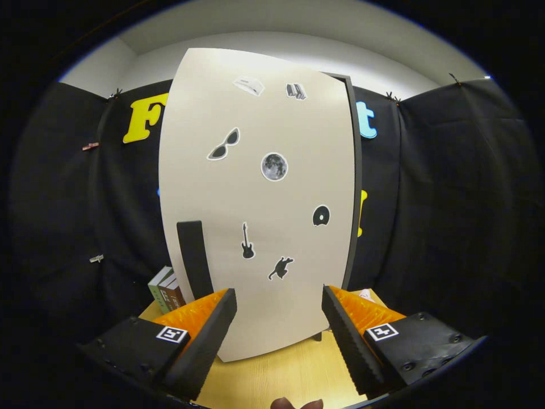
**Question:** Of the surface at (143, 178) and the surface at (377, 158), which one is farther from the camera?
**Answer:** The surface at (377, 158)

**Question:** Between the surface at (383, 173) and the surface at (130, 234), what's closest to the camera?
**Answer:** The surface at (130, 234)

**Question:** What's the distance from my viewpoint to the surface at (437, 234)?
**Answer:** 60.6 cm

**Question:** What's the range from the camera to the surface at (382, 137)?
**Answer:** 79.9 cm

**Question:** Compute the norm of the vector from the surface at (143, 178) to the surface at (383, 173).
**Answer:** 115.7 cm

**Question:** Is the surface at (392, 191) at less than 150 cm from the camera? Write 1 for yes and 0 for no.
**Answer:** 1

